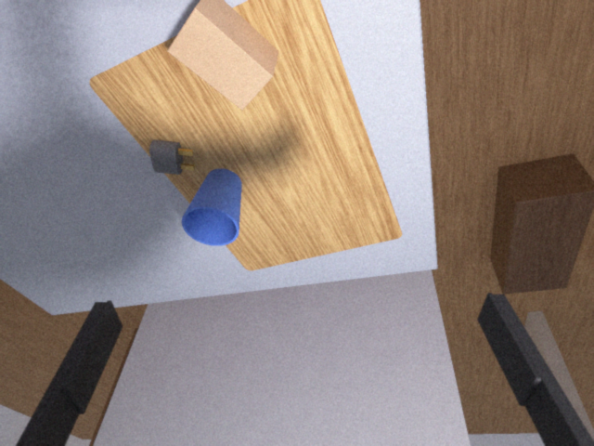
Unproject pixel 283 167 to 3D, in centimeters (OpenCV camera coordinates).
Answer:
(-1.7, -6.9, 47.2)

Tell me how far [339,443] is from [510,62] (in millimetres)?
1239

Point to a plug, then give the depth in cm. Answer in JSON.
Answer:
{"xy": [169, 157], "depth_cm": 44.2}

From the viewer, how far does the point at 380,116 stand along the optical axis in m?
0.413

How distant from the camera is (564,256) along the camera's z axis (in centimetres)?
157.3

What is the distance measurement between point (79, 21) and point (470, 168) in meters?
1.501

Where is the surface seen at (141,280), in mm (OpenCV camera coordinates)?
(-278, 102, 676)

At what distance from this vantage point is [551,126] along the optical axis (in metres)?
1.390

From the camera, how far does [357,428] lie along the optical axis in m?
0.717

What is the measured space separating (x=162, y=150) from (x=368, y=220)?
282 mm

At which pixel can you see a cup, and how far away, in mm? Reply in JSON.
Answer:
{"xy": [218, 198], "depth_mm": 432}

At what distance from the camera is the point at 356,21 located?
34.6cm

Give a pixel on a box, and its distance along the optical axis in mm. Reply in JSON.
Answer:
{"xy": [225, 51], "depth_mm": 317}

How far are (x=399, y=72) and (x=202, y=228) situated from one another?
285 mm

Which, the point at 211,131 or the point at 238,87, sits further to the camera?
the point at 211,131

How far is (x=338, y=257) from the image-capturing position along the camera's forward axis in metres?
0.594

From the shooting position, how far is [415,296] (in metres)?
0.869

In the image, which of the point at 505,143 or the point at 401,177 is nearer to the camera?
the point at 401,177

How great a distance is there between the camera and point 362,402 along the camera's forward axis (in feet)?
2.448

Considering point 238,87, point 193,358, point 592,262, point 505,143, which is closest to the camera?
point 238,87
